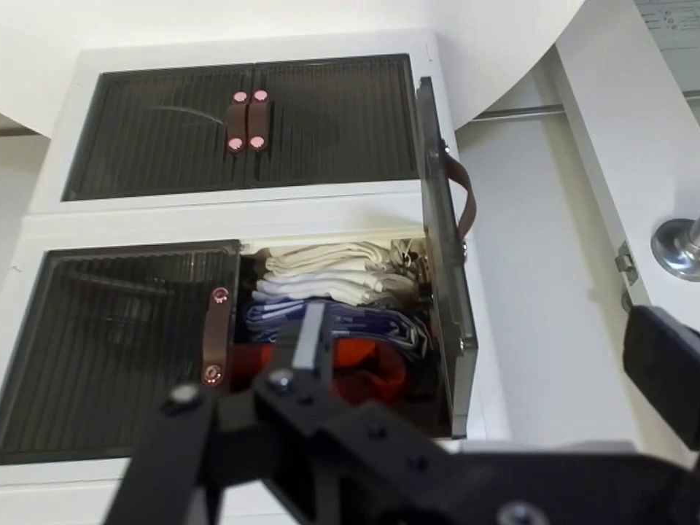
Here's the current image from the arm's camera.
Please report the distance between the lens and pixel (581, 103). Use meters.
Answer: 0.819 m, roughly.
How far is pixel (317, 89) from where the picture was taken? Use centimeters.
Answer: Roughly 64.9 cm from the viewpoint.
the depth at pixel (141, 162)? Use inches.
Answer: Approximately 23.5 in.
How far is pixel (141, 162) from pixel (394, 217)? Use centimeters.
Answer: Somewhere around 28.8 cm.
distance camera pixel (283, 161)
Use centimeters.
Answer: Around 58.5 cm.
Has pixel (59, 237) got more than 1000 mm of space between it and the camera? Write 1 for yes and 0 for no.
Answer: 0
